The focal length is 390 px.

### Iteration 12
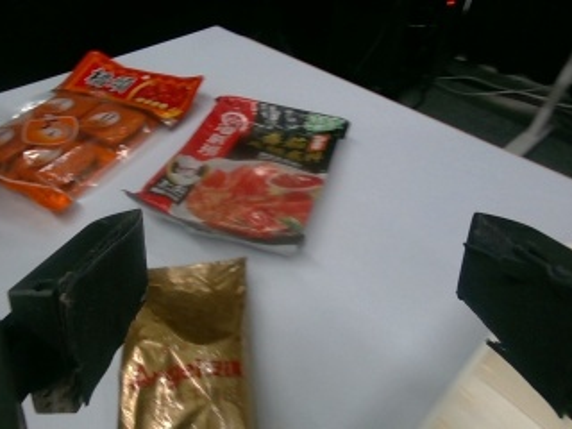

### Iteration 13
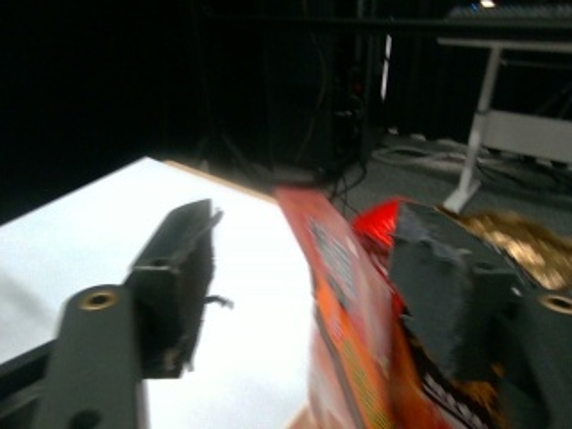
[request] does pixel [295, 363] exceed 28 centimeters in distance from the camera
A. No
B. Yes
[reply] B
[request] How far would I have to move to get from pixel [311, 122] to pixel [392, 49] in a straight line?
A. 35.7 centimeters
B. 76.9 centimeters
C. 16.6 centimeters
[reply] B
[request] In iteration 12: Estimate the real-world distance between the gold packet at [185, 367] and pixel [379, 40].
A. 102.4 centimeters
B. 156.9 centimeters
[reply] B
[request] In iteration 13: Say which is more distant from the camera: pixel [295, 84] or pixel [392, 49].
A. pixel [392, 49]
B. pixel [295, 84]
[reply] A
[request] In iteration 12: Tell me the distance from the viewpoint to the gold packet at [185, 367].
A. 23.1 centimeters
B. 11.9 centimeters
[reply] A
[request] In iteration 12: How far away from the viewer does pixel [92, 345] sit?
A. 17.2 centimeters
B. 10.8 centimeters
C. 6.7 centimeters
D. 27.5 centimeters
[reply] C
